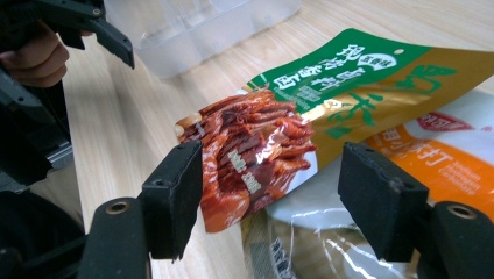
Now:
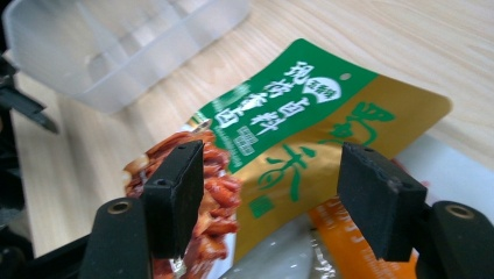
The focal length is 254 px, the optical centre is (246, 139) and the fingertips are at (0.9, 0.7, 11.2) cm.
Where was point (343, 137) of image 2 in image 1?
[406, 88]
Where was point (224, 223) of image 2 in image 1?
[299, 148]
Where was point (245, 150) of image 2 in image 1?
[311, 98]
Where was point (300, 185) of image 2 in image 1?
[372, 119]
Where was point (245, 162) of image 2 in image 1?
[313, 105]
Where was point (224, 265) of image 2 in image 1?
[308, 173]
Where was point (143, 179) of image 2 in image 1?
[200, 129]
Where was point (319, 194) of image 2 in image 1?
[393, 124]
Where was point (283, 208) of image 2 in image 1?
[360, 132]
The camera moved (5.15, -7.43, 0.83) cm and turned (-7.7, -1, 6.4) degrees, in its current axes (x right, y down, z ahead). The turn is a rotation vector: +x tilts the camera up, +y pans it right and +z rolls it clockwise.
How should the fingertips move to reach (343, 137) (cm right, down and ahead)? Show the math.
Match in image 1: (406, 88)
Lens distortion: small
Corrected for the turn = (406, 88) rotated by (7.7, 1, -6.4) degrees = (410, 31)
Parallax in y = 31 - 137 = -106 px
Pixels from centre = 31 - 139 = -108 px
Depth = (focal length * move down - pixels from centre * move ahead) / parallax = (254 * (-7.43) - (-108) * 0.83) / (-106) = (-1887.22 - (-89.64)) / (-106) = -1797.58 / (-106) = 17.0 cm
Right of the camera = (x - centre x) * depth / focal length = (343 - 246) * 17.0 / 254 = 6.5 cm
Down from the camera = (y - centre y) * depth / focal length = (137 - 139) * 17.0 / 254 = -0.1 cm
Offset = (right, down, depth) - fingertips = (6.5, -0.1, 17.0) - (0.9, 0.7, 11.2) = (5.6, -0.8, 5.8) cm
If I closed now, would that point be between the fingertips? no
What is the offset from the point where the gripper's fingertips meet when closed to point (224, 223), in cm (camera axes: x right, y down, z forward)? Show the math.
Match in image 1: (299, 148)
Lens distortion: small
Corrected for the turn = (299, 148) rotated by (7.7, 1, -6.4) degrees = (303, 108)
Parallax in y = 108 - 223 = -115 px
Pixels from centre = 108 - 139 = -31 px
Depth = (focal length * move down - pixels from centre * move ahead) / parallax = (254 * (-7.43) - (-31) * 0.83) / (-115) = (-1887.22 - (-25.73)) / (-115) = -1861.49 / (-115) = 16.2 cm
Right of the camera = (x - centre x) * depth / focal length = (224 - 246) * 16.2 / 254 = -1.4 cm
Down from the camera = (y - centre y) * depth / focal length = (223 - 139) * 16.2 / 254 = 5.4 cm
Offset = (right, down, depth) - fingertips = (-1.4, 5.4, 16.2) - (0.9, 0.7, 11.2) = (-2.3, 4.7, 5.0) cm
If I closed now, would that point be between the fingertips? no
